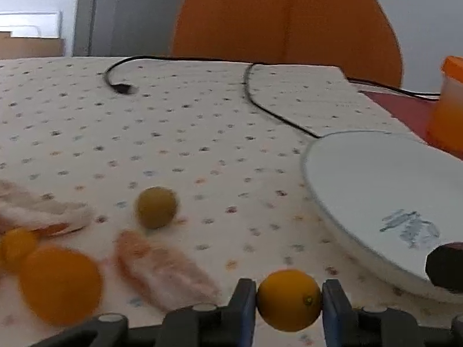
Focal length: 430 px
| the yellow-green fruit near (156, 207) real width | 1.0 inches. |
| the yellow-green fruit near (156, 207) depth (from camera) | 10.1 inches. |
